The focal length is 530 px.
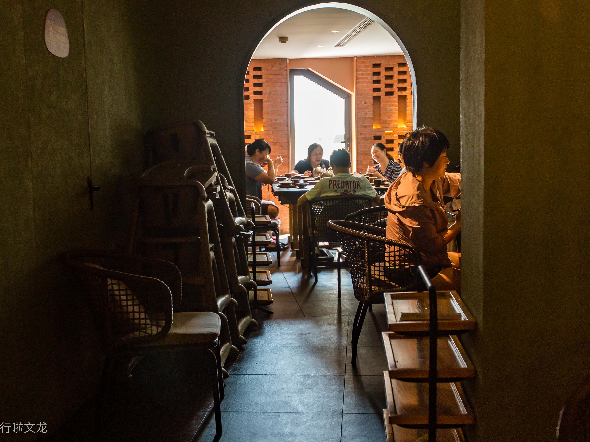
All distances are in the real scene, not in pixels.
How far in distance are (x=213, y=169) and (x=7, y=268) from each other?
4.68 ft

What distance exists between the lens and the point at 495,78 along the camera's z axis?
5.23ft

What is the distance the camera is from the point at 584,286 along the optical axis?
1.63 m

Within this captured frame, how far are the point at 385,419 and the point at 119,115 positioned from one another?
7.67 feet

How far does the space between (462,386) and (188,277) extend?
156 centimetres

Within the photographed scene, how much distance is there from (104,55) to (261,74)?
8.21 m

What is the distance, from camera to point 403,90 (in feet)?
36.2

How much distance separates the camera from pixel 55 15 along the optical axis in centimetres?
248

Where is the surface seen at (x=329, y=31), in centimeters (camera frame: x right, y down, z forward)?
(59, -319, 889)

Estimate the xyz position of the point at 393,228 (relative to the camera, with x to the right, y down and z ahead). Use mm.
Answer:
(527, 38, 2825)

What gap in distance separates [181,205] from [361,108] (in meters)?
8.67

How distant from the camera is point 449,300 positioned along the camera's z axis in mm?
2008

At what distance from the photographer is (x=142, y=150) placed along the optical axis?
3.69 metres

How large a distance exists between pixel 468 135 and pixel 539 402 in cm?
90

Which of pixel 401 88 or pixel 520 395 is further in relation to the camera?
pixel 401 88

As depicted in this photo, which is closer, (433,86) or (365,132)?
(433,86)

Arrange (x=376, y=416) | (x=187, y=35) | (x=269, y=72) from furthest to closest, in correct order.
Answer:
(x=269, y=72) → (x=187, y=35) → (x=376, y=416)

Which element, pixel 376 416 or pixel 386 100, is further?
pixel 386 100

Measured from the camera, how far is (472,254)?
1.81 m

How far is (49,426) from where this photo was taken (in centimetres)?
233

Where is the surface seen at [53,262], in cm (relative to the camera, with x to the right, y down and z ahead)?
(-109, 19, 241)

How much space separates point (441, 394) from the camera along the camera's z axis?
1963 millimetres

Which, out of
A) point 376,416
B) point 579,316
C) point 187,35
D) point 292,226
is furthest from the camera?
point 292,226
